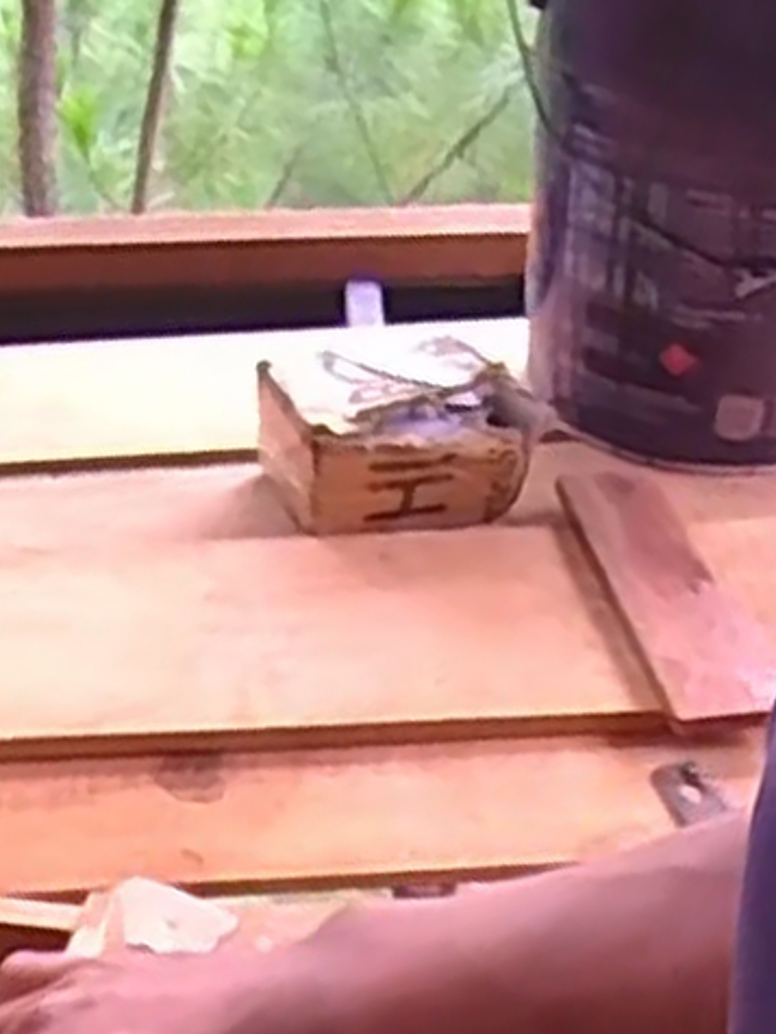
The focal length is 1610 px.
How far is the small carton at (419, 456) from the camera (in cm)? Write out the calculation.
Endpoints: (258, 431), (519, 498)
Actual size ≈ 18.0 cm
Size in pixels = √((519 − 258)² + (498 − 431)²) = 269 px
Depth = focal length × actual size ÷ size in pixels = 1610 × 18.0 ÷ 269 = 107.7 cm
